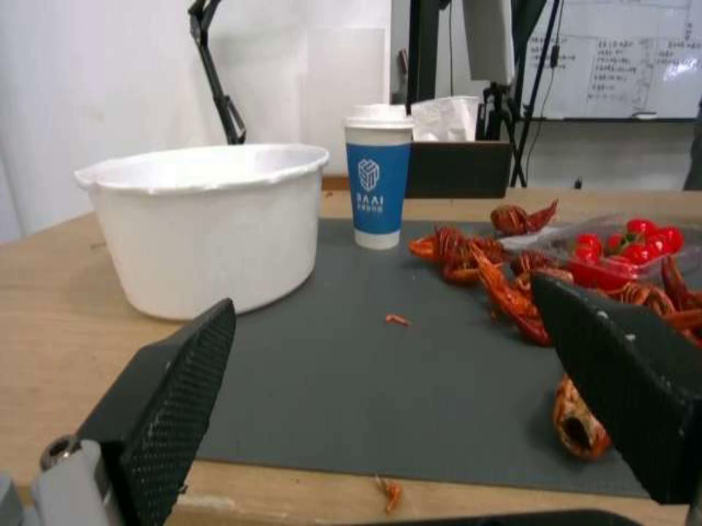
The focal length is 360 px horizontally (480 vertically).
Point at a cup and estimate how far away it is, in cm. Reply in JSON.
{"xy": [379, 128], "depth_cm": 38.1}
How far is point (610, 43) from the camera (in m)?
2.220
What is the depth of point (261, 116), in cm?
76.1
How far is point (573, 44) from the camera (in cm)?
224.3
